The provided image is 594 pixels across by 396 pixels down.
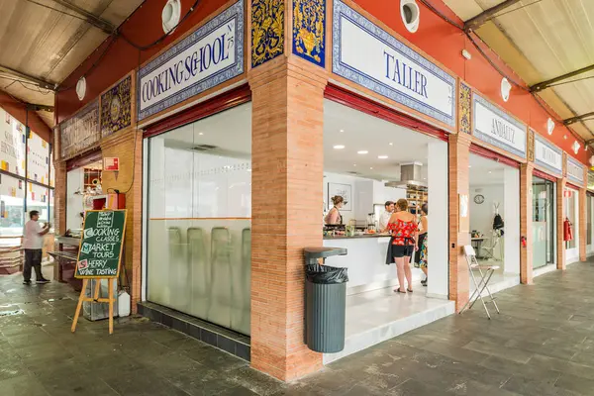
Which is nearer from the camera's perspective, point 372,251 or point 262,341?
point 262,341

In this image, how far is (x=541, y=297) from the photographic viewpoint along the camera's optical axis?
6.76 m

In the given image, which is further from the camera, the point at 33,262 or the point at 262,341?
the point at 33,262

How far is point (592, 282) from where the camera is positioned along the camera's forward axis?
8.55 meters

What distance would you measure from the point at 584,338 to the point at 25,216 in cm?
1159

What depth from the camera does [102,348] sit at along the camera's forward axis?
3.93m

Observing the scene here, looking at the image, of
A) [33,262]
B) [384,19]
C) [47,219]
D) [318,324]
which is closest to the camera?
[318,324]

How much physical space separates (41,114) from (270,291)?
10.5 metres

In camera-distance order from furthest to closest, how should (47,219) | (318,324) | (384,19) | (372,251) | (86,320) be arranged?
(47,219) → (372,251) → (86,320) → (384,19) → (318,324)

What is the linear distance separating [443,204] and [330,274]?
3.38m

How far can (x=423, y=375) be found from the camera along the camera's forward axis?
327 cm

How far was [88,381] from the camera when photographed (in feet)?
10.3

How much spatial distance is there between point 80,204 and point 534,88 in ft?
35.0

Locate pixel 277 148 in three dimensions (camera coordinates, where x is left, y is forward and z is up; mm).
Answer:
(170, 3275, 440)

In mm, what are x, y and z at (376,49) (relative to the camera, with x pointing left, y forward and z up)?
(-870, 4062, 1615)

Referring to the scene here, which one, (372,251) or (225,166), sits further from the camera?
(372,251)

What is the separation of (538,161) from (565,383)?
281 inches

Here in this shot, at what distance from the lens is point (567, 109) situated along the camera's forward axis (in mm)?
10414

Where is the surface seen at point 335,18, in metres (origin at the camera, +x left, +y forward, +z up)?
(-0.36, 3.55, 1.71)

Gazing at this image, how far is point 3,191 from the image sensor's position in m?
8.20

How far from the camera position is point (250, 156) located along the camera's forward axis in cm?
368

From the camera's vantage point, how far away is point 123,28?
5926mm

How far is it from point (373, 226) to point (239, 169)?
865cm
